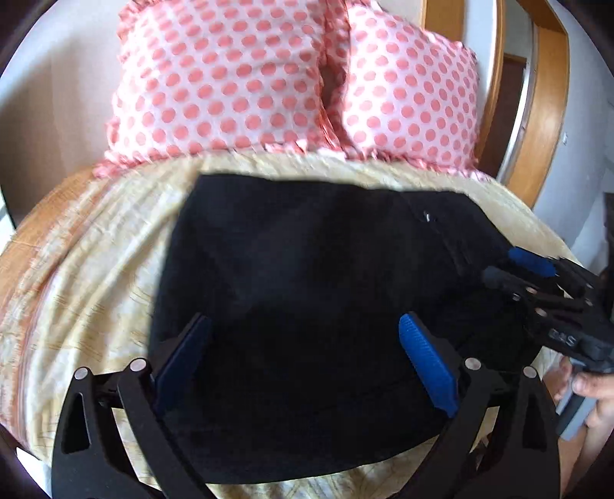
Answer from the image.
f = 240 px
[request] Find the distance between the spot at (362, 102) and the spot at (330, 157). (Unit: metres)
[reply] about 0.159 m
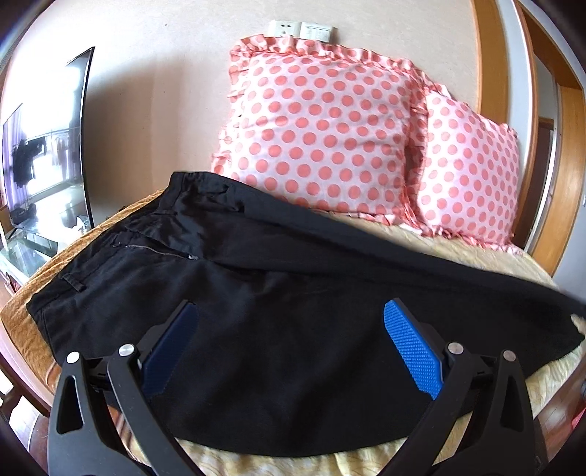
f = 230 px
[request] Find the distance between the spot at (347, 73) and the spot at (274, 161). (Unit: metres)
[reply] about 0.280 m
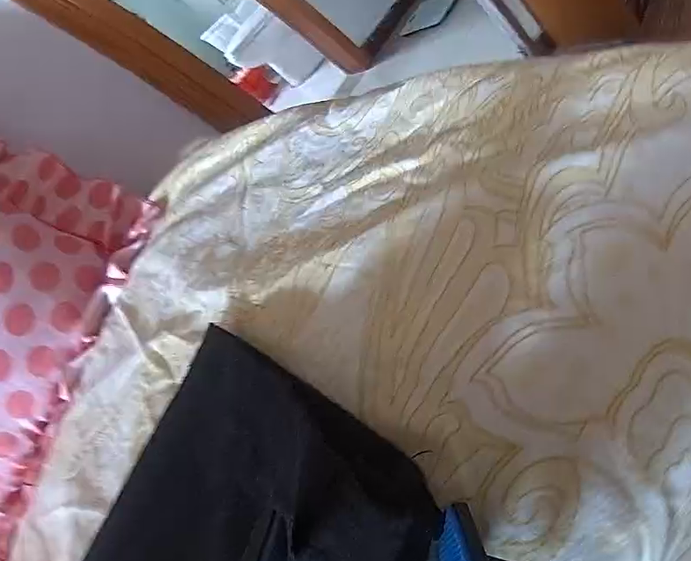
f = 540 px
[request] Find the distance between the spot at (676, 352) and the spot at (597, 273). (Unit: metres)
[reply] about 0.030 m
